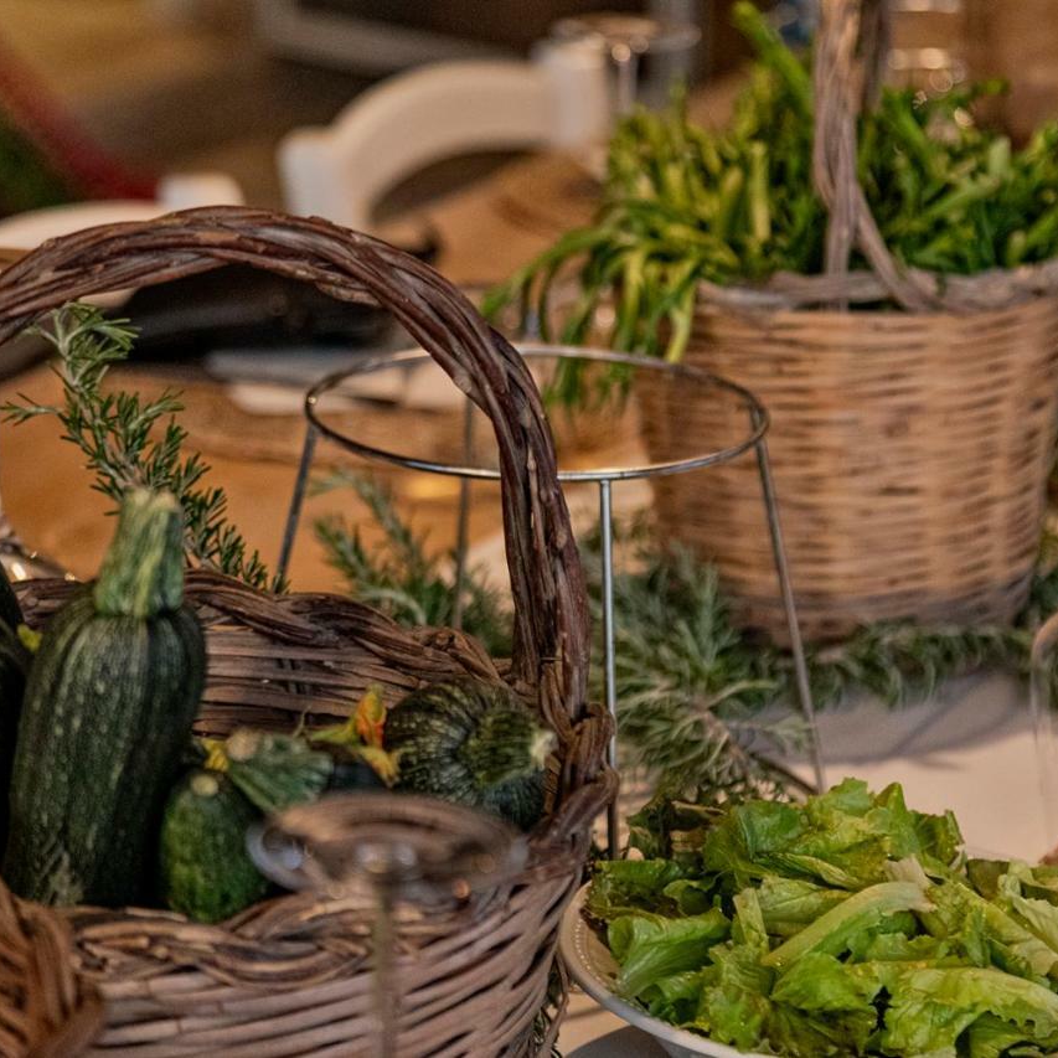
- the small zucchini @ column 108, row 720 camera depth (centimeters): 82.1
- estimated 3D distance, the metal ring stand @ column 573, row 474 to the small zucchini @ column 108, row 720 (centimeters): 24.0
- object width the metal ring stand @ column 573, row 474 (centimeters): 20.4
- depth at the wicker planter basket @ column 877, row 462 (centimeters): 123.2
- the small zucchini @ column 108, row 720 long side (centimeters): 12.5
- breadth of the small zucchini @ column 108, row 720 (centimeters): 5.0
